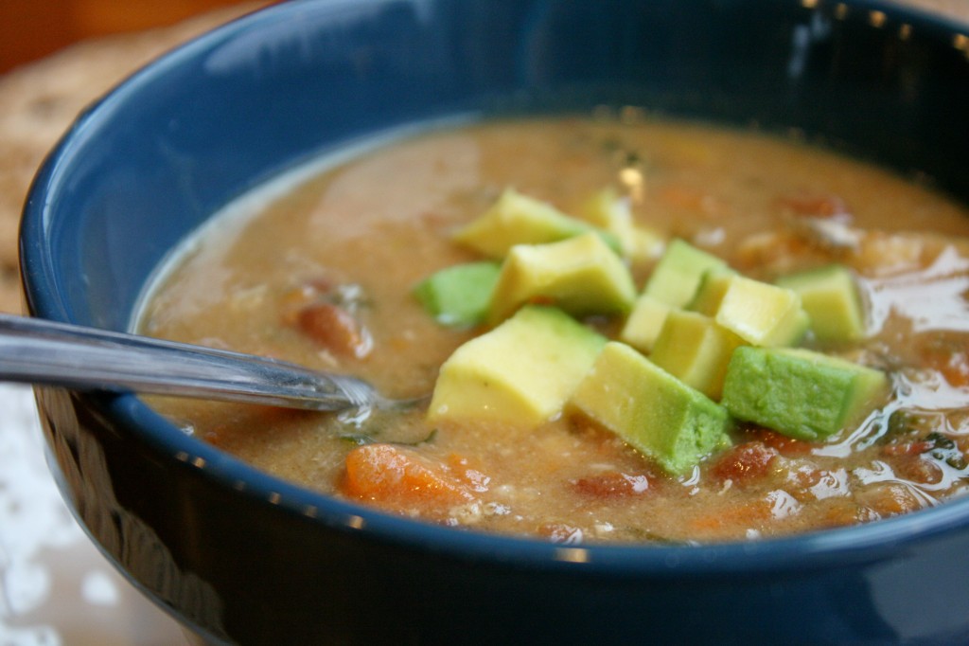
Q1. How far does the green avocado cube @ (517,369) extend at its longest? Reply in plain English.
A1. The overall length of the green avocado cube @ (517,369) works out to 24 mm.

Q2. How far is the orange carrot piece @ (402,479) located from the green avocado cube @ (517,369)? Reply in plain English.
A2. The distance separating the orange carrot piece @ (402,479) and the green avocado cube @ (517,369) is roughly 25 mm.

